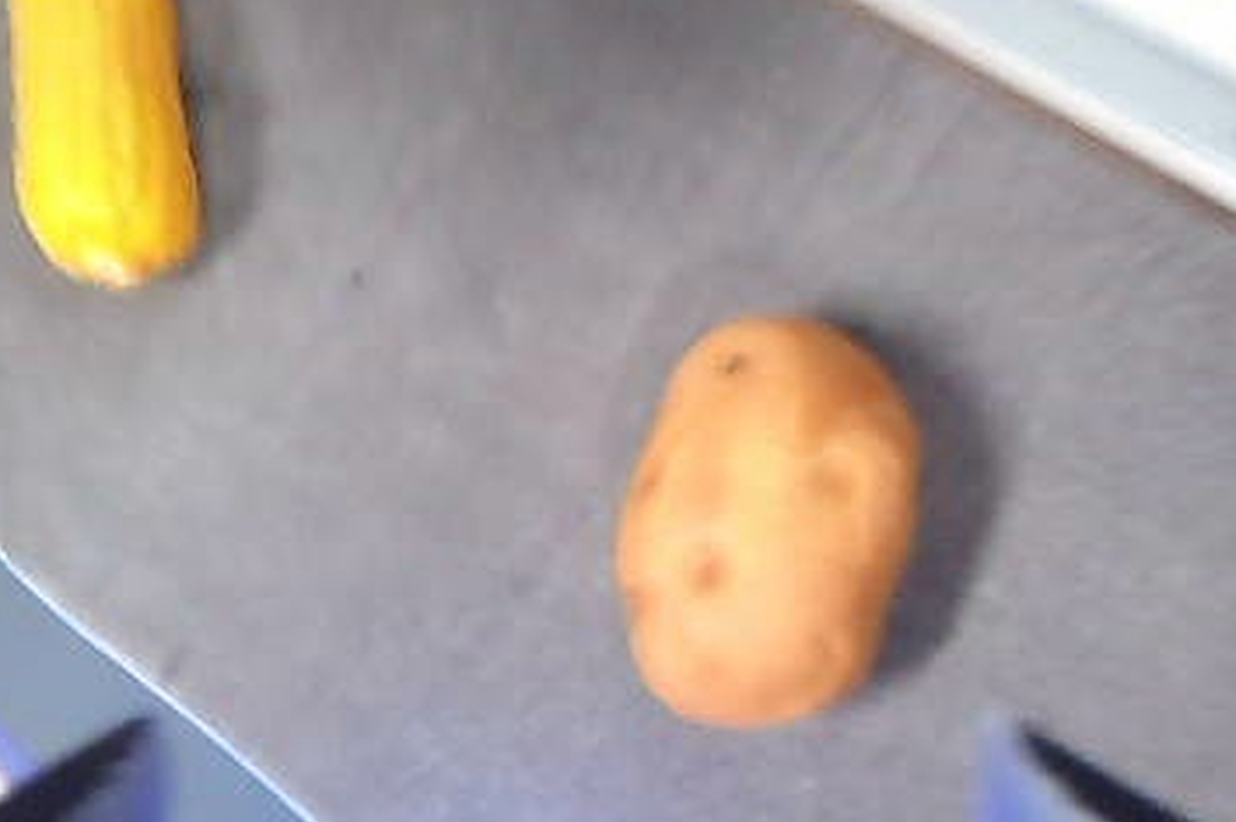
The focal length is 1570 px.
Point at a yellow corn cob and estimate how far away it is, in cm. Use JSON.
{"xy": [103, 71], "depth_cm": 43.9}
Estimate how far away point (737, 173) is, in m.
0.405
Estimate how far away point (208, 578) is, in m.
0.432
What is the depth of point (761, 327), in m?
0.350
